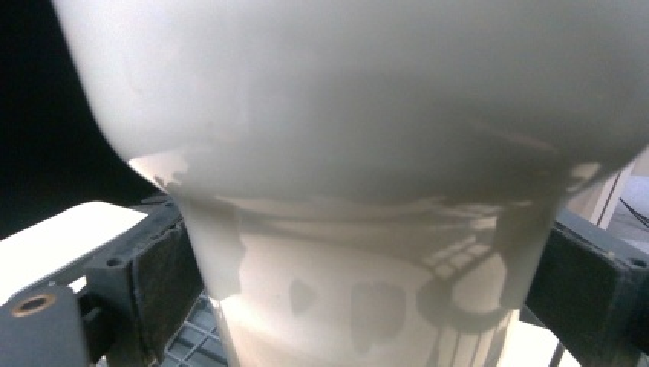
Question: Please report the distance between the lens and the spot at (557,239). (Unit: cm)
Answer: 7.3 centimeters

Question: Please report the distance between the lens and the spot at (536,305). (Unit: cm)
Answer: 8.0 centimeters

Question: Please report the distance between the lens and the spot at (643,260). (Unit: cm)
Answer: 6.3 centimeters

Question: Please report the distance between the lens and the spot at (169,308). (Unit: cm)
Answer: 7.3 centimeters

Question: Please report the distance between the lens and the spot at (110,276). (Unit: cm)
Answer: 6.1 centimeters

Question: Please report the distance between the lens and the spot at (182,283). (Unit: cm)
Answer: 7.7 centimeters

